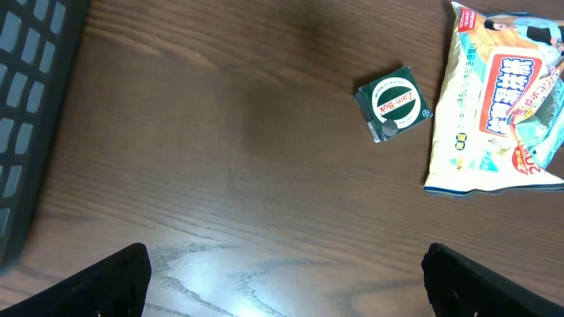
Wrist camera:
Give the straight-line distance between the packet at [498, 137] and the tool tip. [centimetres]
Roughly 30.7 cm.
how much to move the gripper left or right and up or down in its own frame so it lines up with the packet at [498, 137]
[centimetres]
To line the gripper up with the packet at [498, 137] in its own frame, it should move 22.4 cm right and 3.8 cm down.
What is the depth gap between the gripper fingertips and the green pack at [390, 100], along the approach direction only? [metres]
0.230 m or so.
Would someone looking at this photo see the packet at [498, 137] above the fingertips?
Yes.
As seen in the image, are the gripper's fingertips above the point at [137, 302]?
Yes.
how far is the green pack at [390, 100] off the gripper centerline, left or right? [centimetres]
Roughly 11.4 cm right for the green pack at [390, 100].
